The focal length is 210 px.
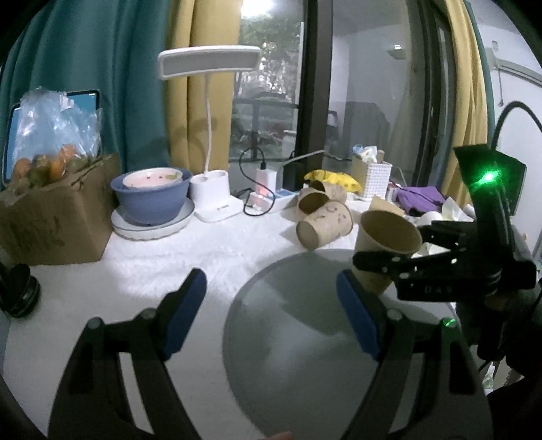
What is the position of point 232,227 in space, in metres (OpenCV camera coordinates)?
(-0.069, 0.017, 0.384)

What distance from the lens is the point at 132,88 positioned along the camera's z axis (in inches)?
11.33

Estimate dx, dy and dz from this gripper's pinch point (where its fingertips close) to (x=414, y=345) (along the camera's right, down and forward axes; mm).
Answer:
(59, 17, -74)

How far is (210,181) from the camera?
411 mm

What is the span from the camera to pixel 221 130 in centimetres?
40.7

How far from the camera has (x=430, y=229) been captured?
0.174 metres

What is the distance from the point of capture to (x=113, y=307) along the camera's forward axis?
176 mm

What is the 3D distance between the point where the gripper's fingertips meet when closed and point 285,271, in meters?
0.155

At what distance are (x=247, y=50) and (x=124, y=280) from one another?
0.361 meters

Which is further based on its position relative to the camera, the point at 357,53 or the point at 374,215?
the point at 357,53

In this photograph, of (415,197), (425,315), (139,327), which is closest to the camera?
(139,327)

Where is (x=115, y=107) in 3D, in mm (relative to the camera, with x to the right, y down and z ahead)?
(-335, -243, 309)

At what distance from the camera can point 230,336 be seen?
180 mm

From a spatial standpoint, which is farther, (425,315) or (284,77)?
(284,77)

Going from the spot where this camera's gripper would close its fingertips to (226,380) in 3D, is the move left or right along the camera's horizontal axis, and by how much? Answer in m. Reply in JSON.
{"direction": "left", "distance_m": 0.037}

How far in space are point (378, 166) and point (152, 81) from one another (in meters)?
0.592

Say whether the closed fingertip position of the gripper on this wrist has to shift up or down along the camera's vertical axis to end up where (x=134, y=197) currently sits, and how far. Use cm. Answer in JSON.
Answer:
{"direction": "up", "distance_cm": 6.8}

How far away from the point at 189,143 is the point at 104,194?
203mm

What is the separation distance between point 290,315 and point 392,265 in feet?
0.405

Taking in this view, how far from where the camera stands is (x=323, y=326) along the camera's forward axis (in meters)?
0.198

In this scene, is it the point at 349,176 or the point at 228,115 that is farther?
the point at 349,176

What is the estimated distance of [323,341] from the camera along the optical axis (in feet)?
0.589

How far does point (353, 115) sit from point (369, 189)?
33.0 cm

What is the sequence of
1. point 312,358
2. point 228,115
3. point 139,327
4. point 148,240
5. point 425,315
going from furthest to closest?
1. point 228,115
2. point 148,240
3. point 425,315
4. point 312,358
5. point 139,327

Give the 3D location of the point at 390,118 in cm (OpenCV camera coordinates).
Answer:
(55.4, -46.2, 75.9)

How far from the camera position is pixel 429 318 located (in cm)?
18.9

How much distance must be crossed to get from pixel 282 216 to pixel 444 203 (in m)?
0.409
